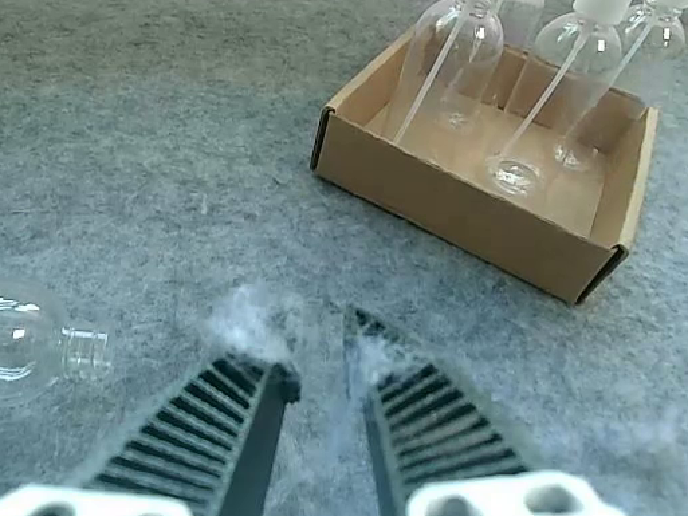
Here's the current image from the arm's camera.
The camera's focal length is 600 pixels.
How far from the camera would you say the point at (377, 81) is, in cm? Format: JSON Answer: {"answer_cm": 33.9}
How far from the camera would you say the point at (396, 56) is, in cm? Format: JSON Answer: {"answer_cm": 35.3}
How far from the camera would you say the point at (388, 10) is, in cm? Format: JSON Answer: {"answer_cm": 48.2}
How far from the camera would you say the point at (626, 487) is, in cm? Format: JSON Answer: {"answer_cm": 23.4}
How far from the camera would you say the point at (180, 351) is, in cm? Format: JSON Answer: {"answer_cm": 23.0}
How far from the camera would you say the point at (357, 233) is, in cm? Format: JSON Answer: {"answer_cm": 29.6}
